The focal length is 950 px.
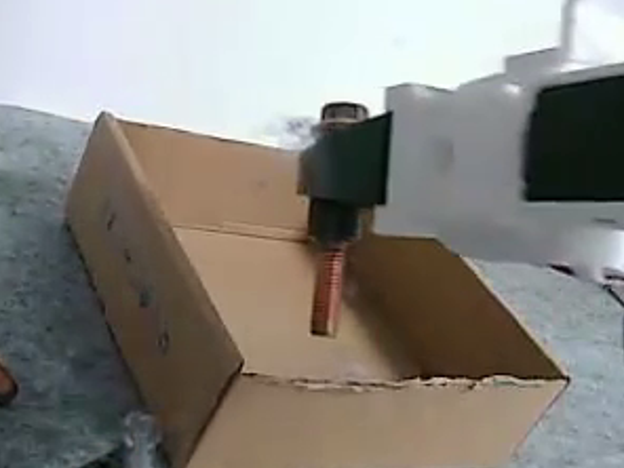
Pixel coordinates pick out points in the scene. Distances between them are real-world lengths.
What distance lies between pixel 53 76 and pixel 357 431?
0.257 m

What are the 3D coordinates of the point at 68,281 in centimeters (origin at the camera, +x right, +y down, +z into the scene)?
(-9.5, 1.8, 36.5)

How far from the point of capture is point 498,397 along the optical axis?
13.58 inches

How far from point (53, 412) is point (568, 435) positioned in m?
0.238

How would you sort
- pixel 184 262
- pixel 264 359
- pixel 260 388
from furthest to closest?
1. pixel 264 359
2. pixel 184 262
3. pixel 260 388

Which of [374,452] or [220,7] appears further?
[220,7]

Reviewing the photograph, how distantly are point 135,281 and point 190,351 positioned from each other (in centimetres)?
4.9

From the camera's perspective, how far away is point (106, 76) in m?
0.487

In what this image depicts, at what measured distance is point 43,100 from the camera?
1.574 ft

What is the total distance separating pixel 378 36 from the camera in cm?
54.0

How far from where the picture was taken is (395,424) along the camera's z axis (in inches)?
12.98

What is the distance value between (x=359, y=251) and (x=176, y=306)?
17.3cm

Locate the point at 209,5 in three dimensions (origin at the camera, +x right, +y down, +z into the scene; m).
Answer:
(-0.052, -0.115, 0.489)

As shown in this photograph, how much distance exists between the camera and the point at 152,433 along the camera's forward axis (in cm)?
30.3

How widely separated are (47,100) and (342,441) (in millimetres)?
256

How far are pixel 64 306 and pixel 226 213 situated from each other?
11.5cm

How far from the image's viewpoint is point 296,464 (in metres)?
0.322

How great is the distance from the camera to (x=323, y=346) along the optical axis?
40.4cm

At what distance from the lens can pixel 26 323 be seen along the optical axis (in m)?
0.331

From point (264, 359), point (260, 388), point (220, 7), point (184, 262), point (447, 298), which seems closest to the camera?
point (260, 388)

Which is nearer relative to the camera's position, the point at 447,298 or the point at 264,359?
the point at 264,359

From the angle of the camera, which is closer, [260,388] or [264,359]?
[260,388]

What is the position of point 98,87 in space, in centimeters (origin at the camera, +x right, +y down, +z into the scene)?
(-11.0, -7.6, 48.8)
